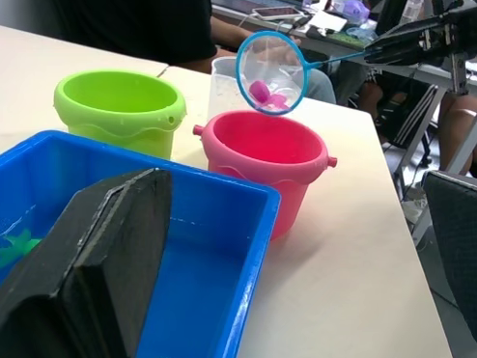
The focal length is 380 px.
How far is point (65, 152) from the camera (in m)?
0.297
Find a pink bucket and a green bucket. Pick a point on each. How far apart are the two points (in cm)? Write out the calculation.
Pink bucket: at (253, 146), depth ≈ 39.1 cm
Green bucket: at (130, 104), depth ≈ 41.1 cm
Gap across the image ≈ 14.3 cm
Depth gap = 41.1 - 39.1 = 2.0 cm
Straight-line distance = √(gap across the image² + depth gap²) = √(14.3² + 2.0²) = 14.4 cm
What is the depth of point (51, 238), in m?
0.061
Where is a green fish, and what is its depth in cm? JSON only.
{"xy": [21, 244], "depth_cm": 28.6}
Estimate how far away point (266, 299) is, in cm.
30.8
